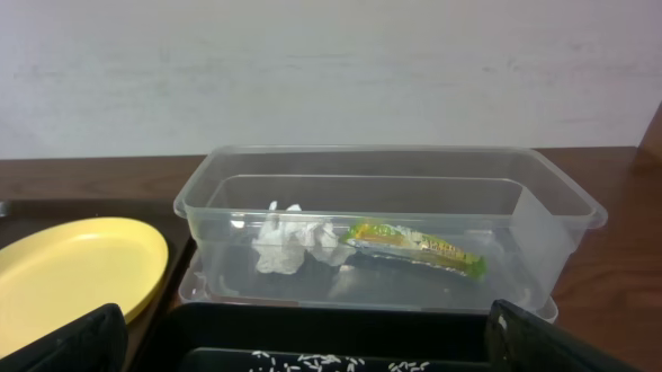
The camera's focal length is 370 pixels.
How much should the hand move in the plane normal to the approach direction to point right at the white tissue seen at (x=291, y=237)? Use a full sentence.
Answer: It's 0.7 cm to the left and 7.3 cm down in the gripper's frame.
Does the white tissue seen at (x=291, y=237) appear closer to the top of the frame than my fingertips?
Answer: Yes.
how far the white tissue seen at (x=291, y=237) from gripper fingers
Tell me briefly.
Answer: I estimate 19.0 cm.
